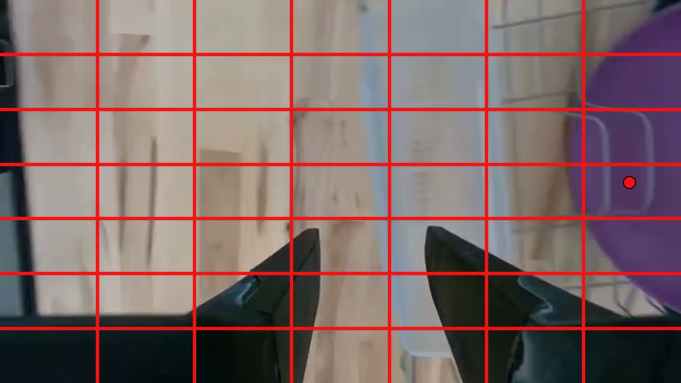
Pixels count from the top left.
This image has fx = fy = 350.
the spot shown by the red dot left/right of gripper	right
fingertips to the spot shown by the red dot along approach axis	15.8 centimeters
